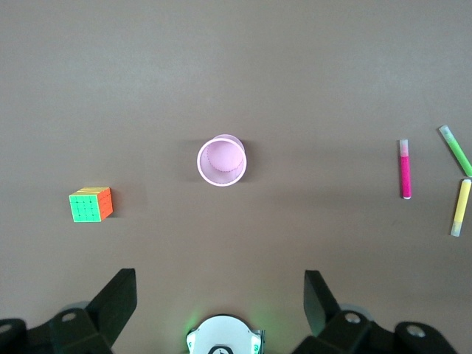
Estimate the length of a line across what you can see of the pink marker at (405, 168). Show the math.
Physical size ≈ 12.9 cm
Opposite edges: (403, 139), (407, 198)
Size in pixels = √((407 - 403)² + (198 - 139)²) = 59 px
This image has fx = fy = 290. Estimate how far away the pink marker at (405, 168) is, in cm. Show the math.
Distance = focal length · physical size / size in pixels = 290 · 12.9 / 59 = 63.4 cm
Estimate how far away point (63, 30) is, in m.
0.57
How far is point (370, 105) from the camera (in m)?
0.58
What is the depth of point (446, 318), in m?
0.69
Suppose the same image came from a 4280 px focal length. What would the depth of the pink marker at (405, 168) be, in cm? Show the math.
Distance = focal length · physical size / size in pixels = 4280 · 12.9 / 59 = 935.8 cm
